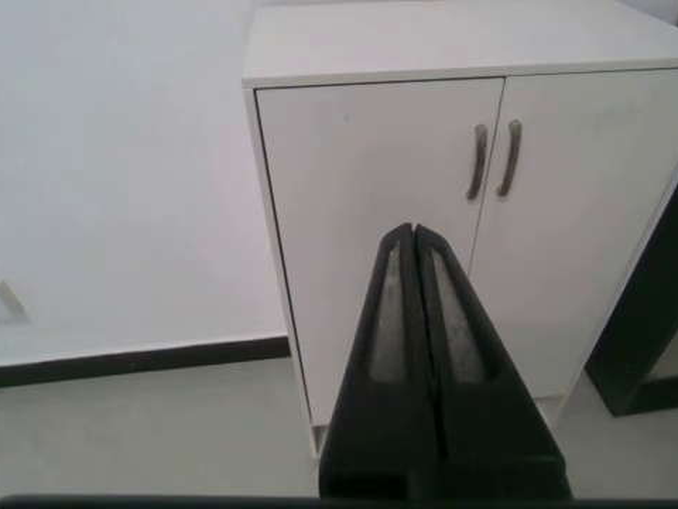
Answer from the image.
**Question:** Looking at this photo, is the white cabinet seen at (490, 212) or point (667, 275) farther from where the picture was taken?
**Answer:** Point (667, 275).

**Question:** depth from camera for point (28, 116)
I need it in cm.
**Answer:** 75.0 cm.

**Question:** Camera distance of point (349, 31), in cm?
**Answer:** 54.1 cm.

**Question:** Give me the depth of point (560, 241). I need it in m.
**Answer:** 0.620 m.

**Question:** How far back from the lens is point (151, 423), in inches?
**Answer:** 41.8 in.

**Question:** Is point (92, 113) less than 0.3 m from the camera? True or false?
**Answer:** False.

